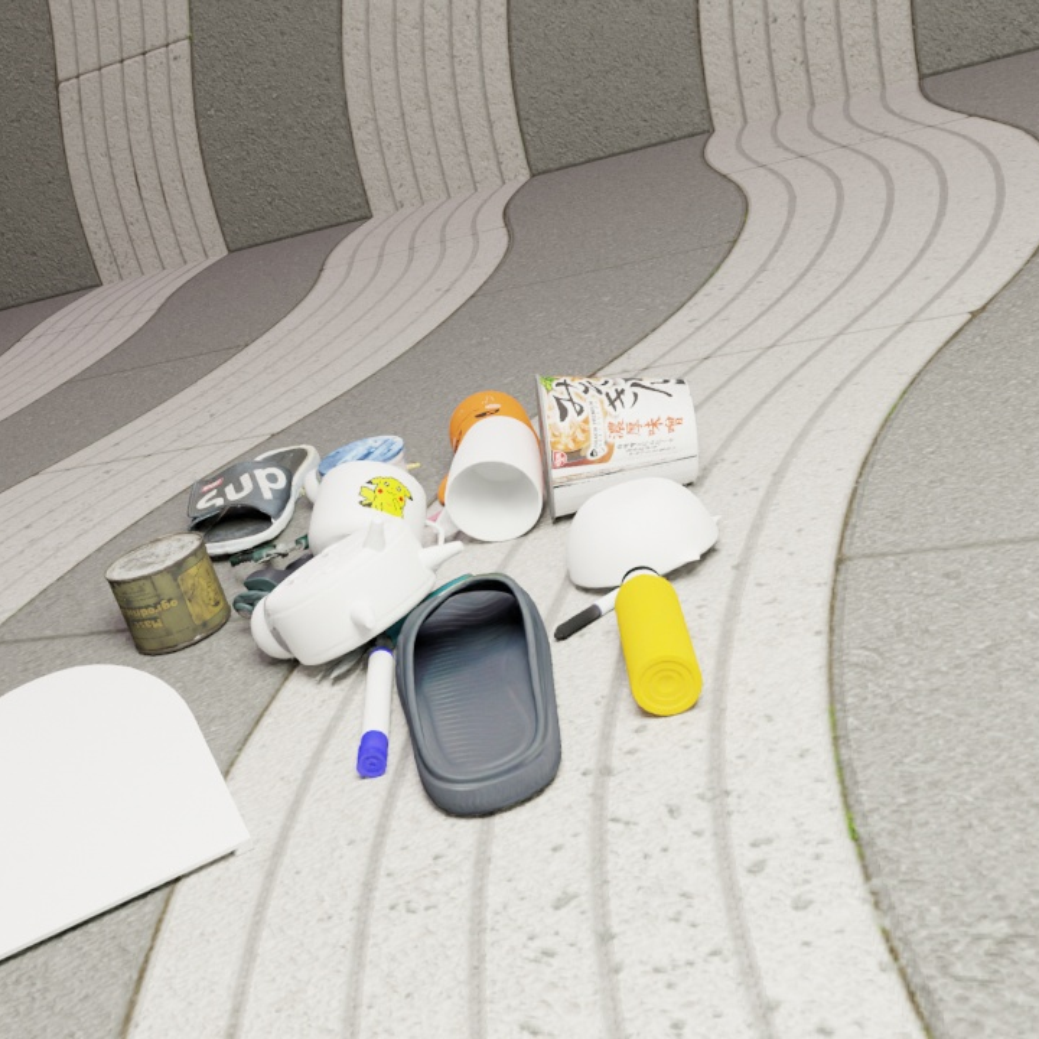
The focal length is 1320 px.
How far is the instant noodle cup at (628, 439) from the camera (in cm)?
110.9
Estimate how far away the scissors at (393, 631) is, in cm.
101.3
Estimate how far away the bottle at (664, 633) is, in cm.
85.6
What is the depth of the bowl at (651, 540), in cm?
98.9
